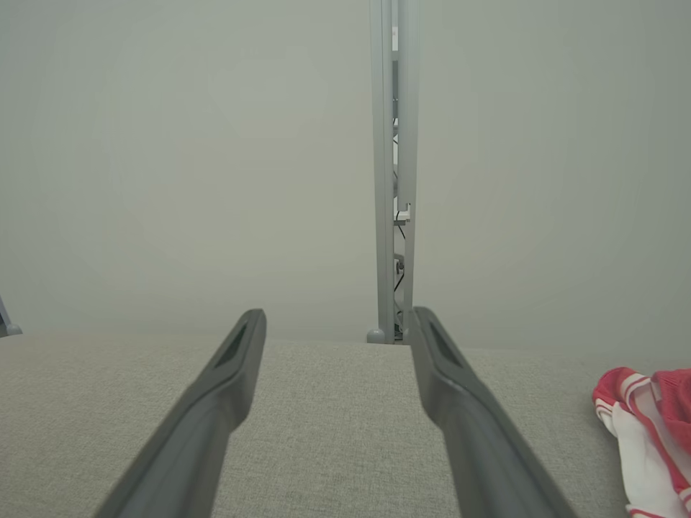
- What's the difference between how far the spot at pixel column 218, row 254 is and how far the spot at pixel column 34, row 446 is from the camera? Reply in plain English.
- It's 16.9 inches deeper.
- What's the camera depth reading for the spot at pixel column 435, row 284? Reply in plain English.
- Looks like 27.4 inches.
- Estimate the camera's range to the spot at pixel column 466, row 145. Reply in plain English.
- It's roughly 23.9 inches from the lens.
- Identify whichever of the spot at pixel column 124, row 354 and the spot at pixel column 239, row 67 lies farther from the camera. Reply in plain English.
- The spot at pixel column 239, row 67 is farther.
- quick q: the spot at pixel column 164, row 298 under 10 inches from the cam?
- No.
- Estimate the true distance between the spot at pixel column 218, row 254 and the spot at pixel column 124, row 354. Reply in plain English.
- About 12.0 inches, straight-line.
